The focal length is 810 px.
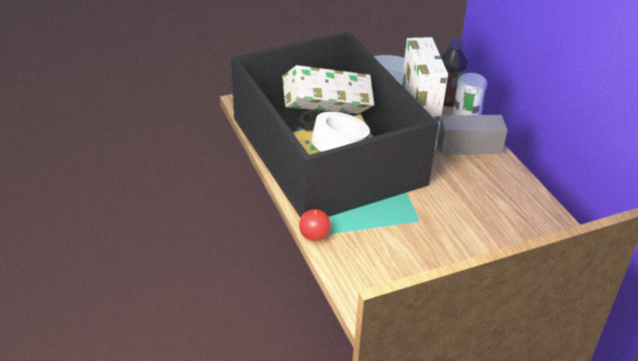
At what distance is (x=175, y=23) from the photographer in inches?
157.93

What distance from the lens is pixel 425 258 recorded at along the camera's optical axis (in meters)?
1.591

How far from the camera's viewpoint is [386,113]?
1.825 meters

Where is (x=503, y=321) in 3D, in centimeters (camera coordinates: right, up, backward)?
(35.0, -26.7, -152.7)

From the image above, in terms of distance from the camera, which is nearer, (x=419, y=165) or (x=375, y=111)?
(x=419, y=165)

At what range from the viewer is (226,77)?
11.993 feet

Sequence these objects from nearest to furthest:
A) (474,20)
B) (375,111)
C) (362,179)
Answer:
(362,179) → (375,111) → (474,20)

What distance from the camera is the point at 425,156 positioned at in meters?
1.694

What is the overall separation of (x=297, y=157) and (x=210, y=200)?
149.1cm

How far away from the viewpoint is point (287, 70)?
1.890 m

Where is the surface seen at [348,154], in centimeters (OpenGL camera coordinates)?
(5.9, 5.1, -158.7)

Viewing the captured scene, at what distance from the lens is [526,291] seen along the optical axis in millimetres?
1491

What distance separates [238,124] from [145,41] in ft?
7.018

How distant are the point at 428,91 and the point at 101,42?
251.4cm

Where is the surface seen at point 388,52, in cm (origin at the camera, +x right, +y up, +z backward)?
(33.3, 61.5, -386.1)

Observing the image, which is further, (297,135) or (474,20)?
(474,20)

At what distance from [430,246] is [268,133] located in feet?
1.366

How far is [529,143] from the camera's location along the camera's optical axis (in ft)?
6.612

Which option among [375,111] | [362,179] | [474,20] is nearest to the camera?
[362,179]

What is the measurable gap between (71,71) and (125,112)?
0.432 meters

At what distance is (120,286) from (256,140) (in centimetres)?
112.1

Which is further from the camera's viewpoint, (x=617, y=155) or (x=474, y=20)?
(x=474, y=20)

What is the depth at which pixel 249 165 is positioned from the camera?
318.5 centimetres
